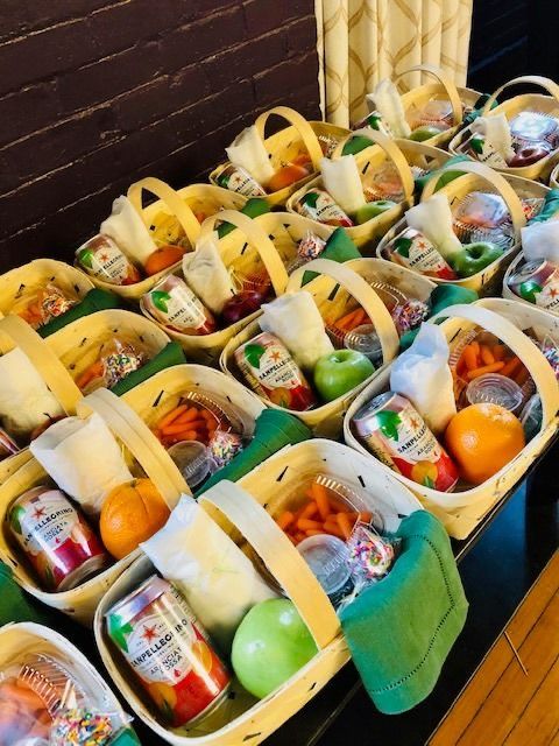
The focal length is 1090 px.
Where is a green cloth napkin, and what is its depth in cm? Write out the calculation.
Position in the image: (408, 618)
Edges: (382, 711), (433, 518)
Size in the image = √((433 - 382)² + (711 - 518)²) = 200 px
Physical size ≈ 16.7 cm
Distance = focal length × physical size / size in the image = 1090 × 16.7 / 200 = 91.0 cm
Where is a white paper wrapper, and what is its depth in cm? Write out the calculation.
Position in the image: (206, 570)
Edges: (170, 515), (241, 620)
Size in the image = √((241 - 170)² + (620 - 515)²) = 127 px
Physical size ≈ 10.8 cm
Distance = focal length × physical size / size in the image = 1090 × 10.8 / 127 = 92.7 cm
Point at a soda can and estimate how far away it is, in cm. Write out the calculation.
Position in the image: (169, 652)
Edges: (133, 591), (205, 716)
Size in the image = √((205 - 133)² + (716 - 591)²) = 144 px
Physical size ≈ 11.9 cm
Distance = focal length × physical size / size in the image = 1090 × 11.9 / 144 = 90.1 cm
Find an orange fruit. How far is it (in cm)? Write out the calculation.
Position in the image: (483, 441)
Edges: (458, 465), (512, 414)
Size in the image = √((512 - 458)² + (465 - 414)²) = 74 px
Physical size ≈ 7.3 cm
Distance = focal length × physical size / size in the image = 1090 × 7.3 / 74 = 107.5 cm
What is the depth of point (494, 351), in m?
1.183
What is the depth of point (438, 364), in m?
1.051
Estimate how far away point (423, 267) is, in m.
1.289
